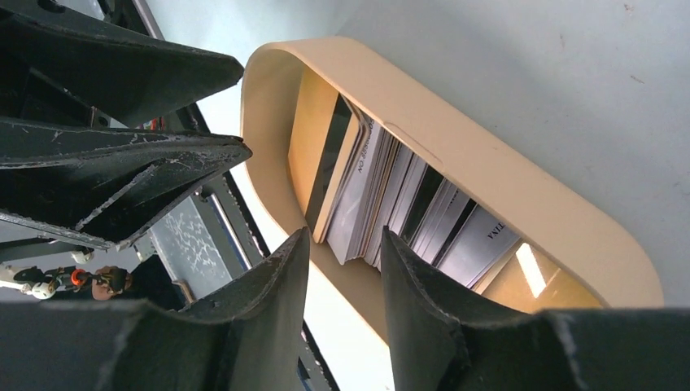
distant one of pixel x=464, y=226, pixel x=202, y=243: pixel x=202, y=243
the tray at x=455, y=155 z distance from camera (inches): 4
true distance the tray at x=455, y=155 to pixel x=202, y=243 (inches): 17
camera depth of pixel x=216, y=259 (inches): 18
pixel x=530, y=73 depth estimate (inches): 5
